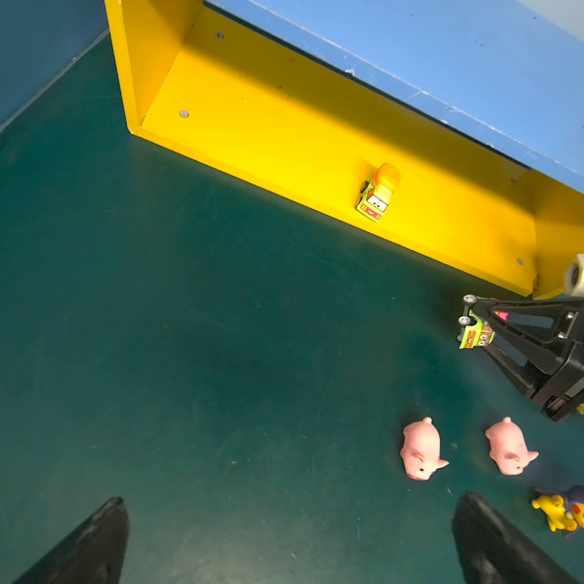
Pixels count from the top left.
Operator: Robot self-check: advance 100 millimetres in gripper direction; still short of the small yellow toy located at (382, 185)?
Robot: yes
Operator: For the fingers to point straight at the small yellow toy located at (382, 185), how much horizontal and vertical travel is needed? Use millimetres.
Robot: 93 millimetres right, then 50 millimetres up
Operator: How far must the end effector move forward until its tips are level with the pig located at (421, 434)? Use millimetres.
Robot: 147 millimetres
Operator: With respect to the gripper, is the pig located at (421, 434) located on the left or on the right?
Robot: right
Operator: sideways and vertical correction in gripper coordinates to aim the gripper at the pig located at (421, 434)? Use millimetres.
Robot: 113 millimetres right, then 124 millimetres down
